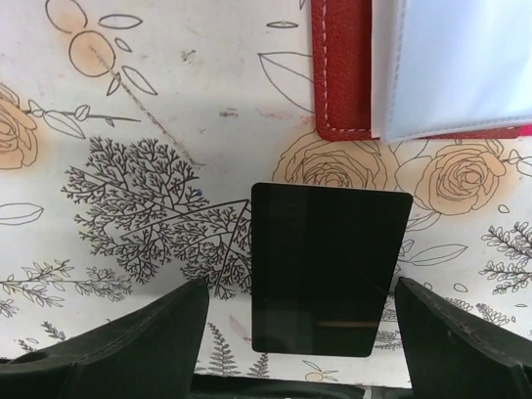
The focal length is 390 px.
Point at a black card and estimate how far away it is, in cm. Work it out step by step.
Position in the image: (327, 243)
Endpoints: (253, 266), (392, 276)
Size in the image = √((392 - 253)² + (276 - 266)²) = 139 px
Physical size ≈ 5.3 cm
Distance from the camera = focal length × physical size / size in the image = 390 × 5.3 / 139 = 14.9 cm
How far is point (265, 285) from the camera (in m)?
0.15
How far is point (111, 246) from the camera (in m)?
0.14
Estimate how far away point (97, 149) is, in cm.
11.9
